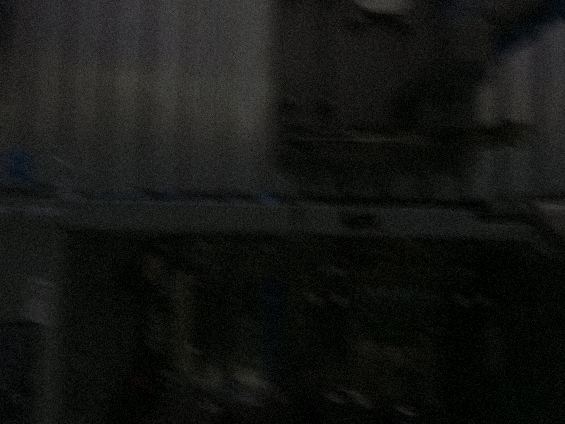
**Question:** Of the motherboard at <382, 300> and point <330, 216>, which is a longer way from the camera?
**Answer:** The motherboard at <382, 300>.

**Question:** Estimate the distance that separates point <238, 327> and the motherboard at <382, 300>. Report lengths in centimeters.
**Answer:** My estimate is 13.7 cm.

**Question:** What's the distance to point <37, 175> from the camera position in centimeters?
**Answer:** Roughly 26.5 cm.

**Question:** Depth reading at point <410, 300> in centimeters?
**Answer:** I'd say 38.8 cm.

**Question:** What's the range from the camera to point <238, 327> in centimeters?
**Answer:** Maybe 38.3 cm.

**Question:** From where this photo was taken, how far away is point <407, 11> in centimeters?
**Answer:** About 39.8 cm.

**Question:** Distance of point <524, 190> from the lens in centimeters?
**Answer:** Point <524, 190> sits about 41.7 cm away.

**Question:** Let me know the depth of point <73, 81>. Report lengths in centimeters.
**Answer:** I'd say 40.2 cm.

